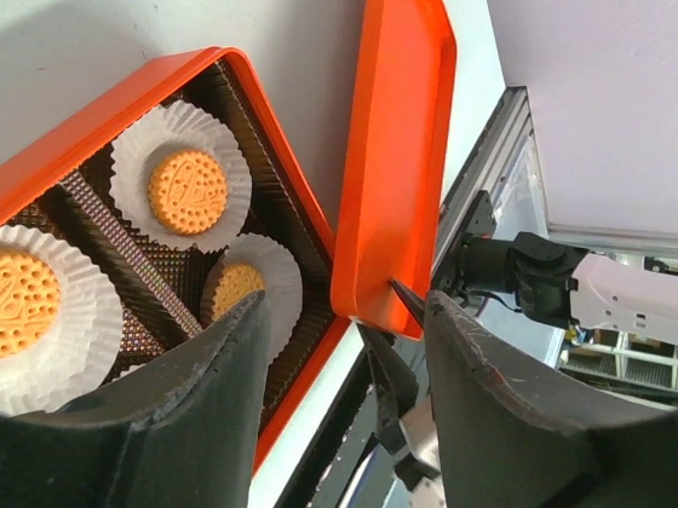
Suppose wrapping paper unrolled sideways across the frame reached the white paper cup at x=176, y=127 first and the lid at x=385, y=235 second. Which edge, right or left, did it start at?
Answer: left
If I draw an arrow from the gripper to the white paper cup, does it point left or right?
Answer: left
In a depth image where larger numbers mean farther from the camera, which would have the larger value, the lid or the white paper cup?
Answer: the lid
